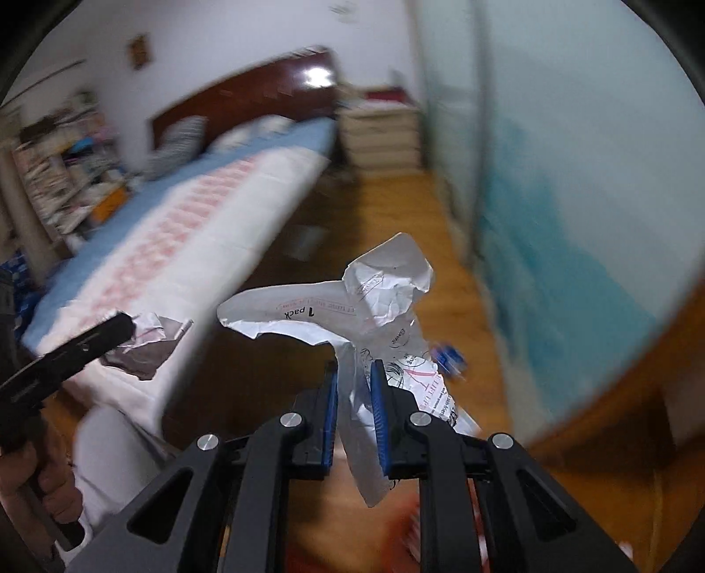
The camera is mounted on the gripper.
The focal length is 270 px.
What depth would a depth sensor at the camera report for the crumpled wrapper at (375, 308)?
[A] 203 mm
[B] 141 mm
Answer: B
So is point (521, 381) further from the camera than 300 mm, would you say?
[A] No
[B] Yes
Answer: B
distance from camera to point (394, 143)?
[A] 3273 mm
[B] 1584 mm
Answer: B
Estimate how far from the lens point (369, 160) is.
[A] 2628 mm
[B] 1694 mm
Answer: B
